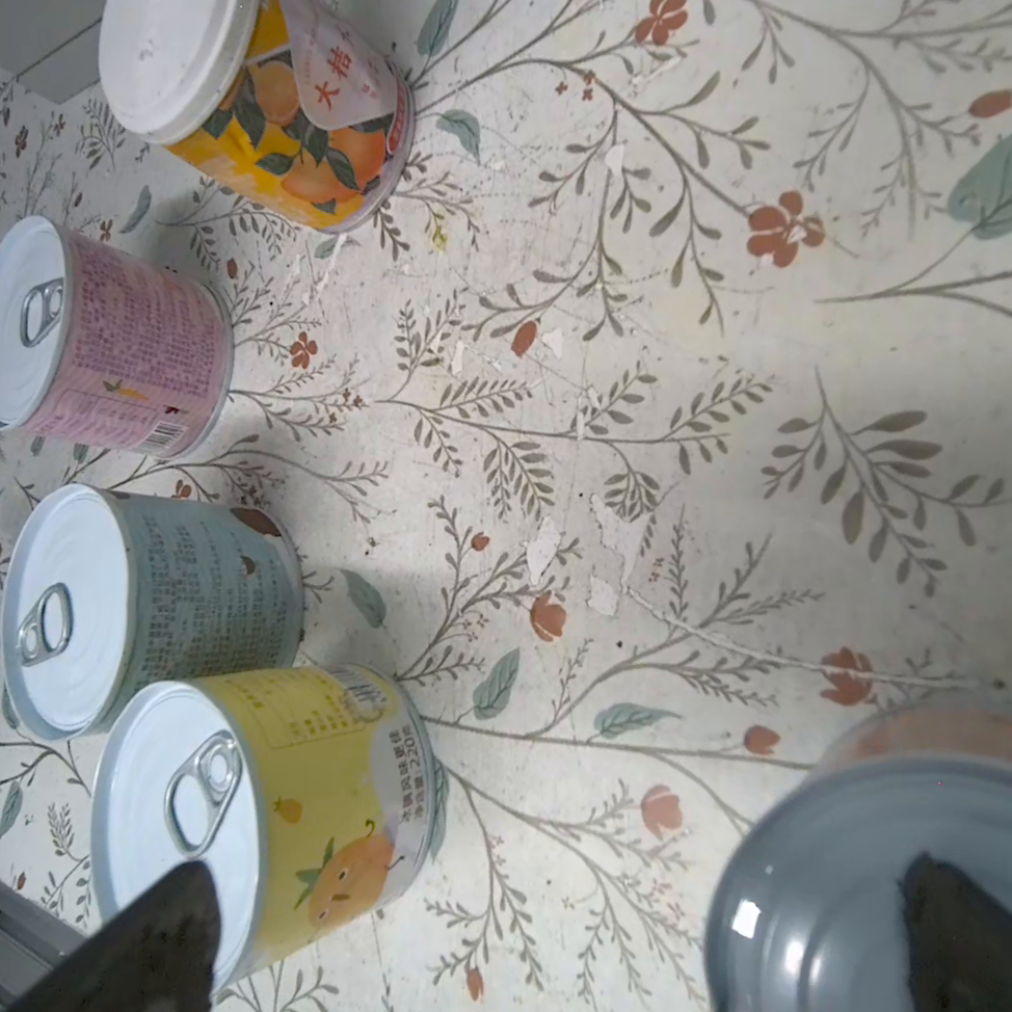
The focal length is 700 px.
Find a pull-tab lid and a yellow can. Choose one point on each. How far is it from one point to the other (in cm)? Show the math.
Pull-tab lid: at (65, 608), depth ≈ 22.0 cm
Yellow can: at (260, 772), depth ≈ 17.1 cm
Offset across the image ≈ 8.8 cm
Depth offset = 22.0 - 17.1 = 4.9 cm
Straight-line distance = √(offset across the image² + depth offset²) = √(8.8² + 4.9²) = 10.1 cm
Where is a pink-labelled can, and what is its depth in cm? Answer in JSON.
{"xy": [100, 361], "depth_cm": 24.8}
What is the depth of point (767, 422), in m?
0.18
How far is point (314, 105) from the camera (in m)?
0.22
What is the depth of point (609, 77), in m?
0.21
